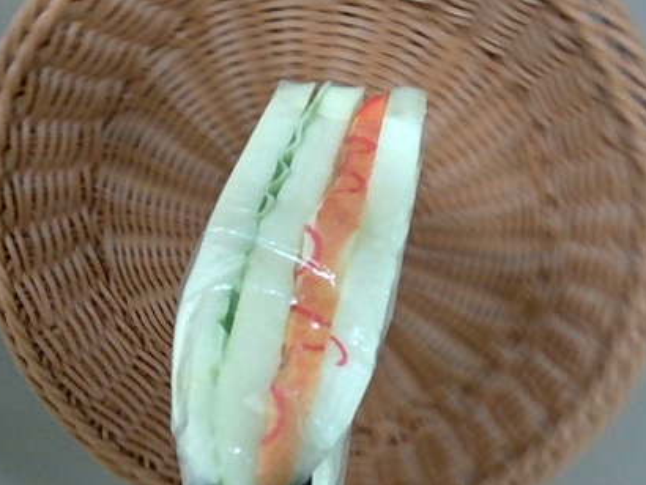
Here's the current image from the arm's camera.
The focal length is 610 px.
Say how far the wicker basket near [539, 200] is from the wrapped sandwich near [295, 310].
17.3 cm or so.
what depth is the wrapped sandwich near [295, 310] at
The wrapped sandwich near [295, 310] sits about 14.3 cm away.
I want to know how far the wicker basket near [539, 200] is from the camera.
27.7 cm, roughly.
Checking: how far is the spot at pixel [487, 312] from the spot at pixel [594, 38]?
Looks like 13.0 cm.
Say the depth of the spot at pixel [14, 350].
That's 27.5 cm.
